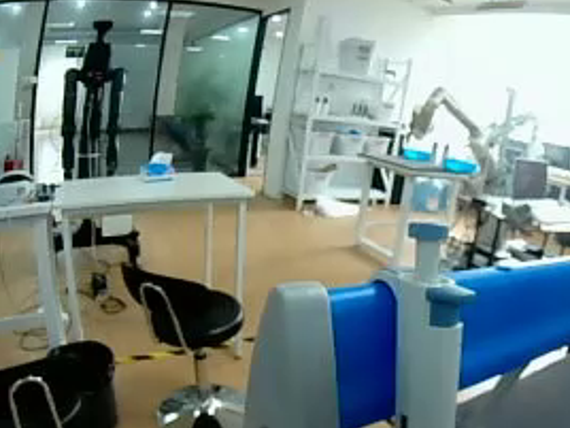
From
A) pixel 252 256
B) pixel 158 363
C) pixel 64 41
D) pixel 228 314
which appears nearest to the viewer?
pixel 228 314

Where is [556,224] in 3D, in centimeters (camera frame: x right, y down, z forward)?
(124.3, 2.1, 182.9)

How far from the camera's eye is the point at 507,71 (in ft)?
15.515

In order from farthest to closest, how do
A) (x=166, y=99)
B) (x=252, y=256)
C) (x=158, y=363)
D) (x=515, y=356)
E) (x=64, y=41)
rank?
1. (x=166, y=99)
2. (x=64, y=41)
3. (x=252, y=256)
4. (x=158, y=363)
5. (x=515, y=356)

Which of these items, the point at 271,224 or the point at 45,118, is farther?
the point at 45,118

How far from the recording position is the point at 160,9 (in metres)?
5.133

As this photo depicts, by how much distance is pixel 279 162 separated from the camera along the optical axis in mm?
5059

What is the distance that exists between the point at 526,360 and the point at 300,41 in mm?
4762

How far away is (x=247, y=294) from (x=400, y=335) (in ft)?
8.261

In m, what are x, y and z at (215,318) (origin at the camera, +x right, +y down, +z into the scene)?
(-0.227, 0.320, 1.406)

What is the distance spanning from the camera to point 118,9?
16.163ft

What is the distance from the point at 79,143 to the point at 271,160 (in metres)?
2.693

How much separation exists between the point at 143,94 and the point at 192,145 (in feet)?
3.147

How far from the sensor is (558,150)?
187.66 inches

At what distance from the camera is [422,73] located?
5.127 meters

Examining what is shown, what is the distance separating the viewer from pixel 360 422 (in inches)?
7.84

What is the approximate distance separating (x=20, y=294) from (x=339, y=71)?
3.646 metres

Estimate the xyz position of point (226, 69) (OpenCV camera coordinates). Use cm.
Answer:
(-83.7, -188.4, 571.3)

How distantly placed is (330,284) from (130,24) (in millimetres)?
4217

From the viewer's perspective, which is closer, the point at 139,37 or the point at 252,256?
the point at 252,256

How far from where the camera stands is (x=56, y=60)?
15.696 feet

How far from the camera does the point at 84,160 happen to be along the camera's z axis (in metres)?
2.794

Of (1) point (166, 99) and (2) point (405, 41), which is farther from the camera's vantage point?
(1) point (166, 99)
